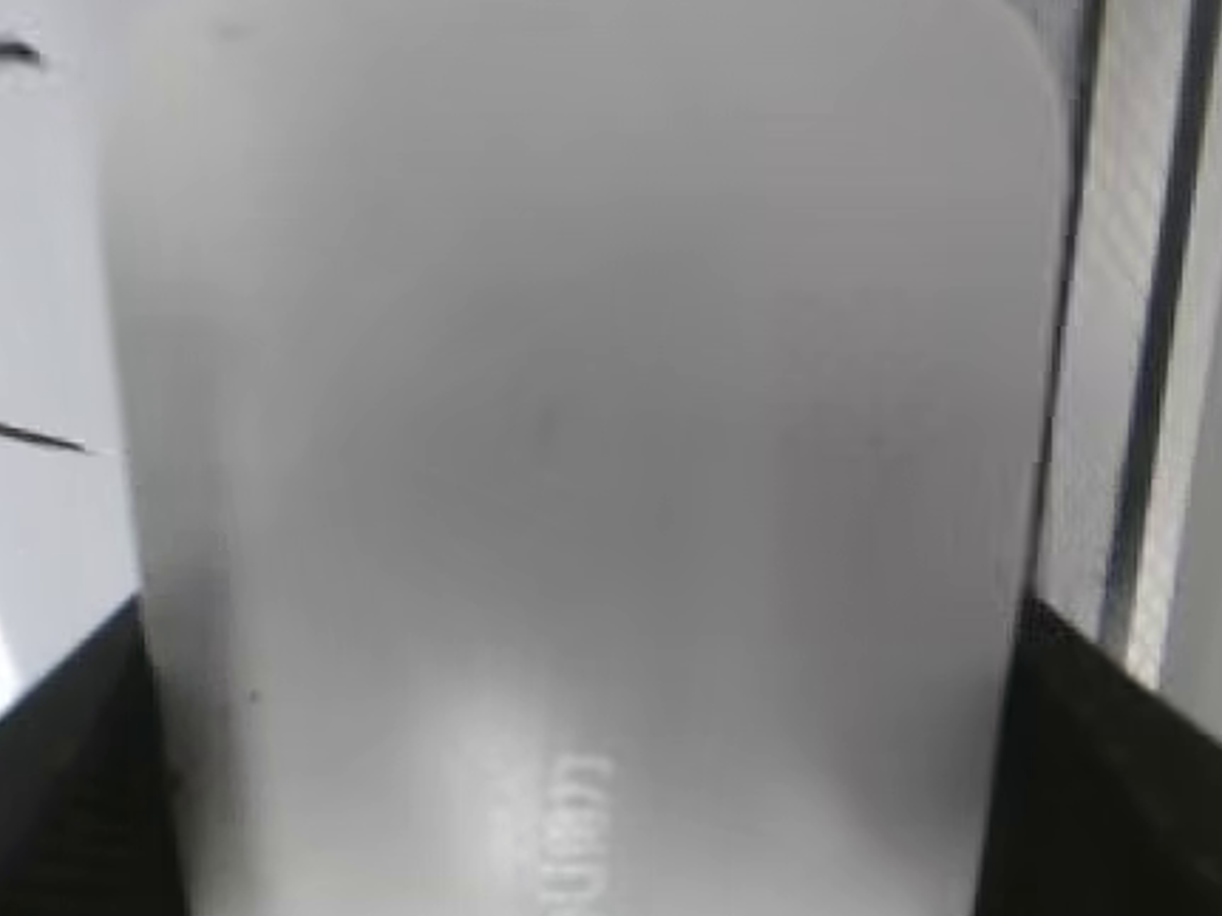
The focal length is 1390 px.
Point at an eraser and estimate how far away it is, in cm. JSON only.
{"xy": [585, 449], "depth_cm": 9.2}
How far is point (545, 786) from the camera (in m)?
0.10
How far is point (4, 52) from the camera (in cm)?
18.8
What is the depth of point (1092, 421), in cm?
18.6
